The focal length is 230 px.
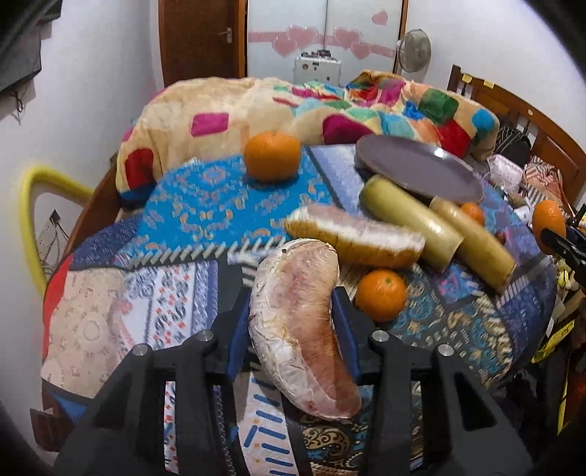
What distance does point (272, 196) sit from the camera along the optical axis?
0.750 feet

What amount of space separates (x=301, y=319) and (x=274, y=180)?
178 mm

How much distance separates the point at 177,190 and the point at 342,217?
0.191 meters

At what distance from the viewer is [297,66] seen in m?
1.335

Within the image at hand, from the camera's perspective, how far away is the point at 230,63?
1.828 metres

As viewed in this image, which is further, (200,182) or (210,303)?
(200,182)

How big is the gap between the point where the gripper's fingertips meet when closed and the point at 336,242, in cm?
4.7

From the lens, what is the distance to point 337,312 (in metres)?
0.097

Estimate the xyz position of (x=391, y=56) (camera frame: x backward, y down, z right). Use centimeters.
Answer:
(-152.4, -176.1, 95.4)

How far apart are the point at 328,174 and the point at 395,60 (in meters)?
2.313

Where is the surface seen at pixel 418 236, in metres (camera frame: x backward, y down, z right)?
(-0.146, 0.000, 0.090)

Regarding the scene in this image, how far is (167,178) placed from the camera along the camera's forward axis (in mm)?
258

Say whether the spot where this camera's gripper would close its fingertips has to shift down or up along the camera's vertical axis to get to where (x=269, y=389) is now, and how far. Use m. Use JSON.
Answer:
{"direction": "down", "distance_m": 0.050}

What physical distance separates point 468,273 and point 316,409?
0.575ft

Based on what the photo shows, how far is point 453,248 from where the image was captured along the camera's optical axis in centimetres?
14.1

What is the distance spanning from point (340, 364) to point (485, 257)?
155 mm

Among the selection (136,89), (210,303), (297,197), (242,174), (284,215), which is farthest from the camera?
(136,89)

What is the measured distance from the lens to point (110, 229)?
350 mm

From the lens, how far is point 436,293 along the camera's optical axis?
14.6cm

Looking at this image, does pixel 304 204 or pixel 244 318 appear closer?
pixel 244 318

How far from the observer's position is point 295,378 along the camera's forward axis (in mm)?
82

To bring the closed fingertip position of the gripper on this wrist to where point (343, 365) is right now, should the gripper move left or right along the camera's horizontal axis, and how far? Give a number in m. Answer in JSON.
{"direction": "right", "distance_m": 0.023}

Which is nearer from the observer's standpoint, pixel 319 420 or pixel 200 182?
pixel 319 420

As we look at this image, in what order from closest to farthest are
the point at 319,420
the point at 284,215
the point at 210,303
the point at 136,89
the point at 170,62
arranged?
the point at 319,420
the point at 210,303
the point at 284,215
the point at 136,89
the point at 170,62

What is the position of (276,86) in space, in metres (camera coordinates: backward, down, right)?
(-0.754, -0.600, -0.069)

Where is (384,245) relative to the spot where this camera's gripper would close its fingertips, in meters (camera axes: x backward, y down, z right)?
(-0.009, -0.029, 0.059)

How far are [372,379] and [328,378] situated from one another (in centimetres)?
2.8
